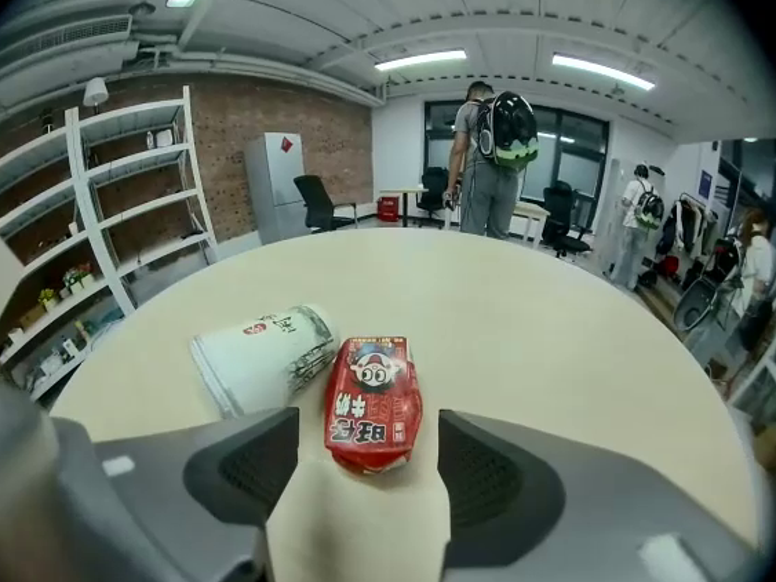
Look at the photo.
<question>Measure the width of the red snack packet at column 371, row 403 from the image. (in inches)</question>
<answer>Roughly 2.4 in.</answer>
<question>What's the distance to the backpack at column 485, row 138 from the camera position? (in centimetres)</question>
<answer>Somewhere near 97.0 cm.</answer>
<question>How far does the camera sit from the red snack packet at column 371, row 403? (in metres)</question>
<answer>0.123 m from the camera.</answer>
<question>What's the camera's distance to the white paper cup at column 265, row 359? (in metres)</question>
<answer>Roughly 0.124 m from the viewpoint.</answer>
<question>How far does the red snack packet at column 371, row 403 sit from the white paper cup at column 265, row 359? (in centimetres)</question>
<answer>Around 7.3 cm, point to point.</answer>
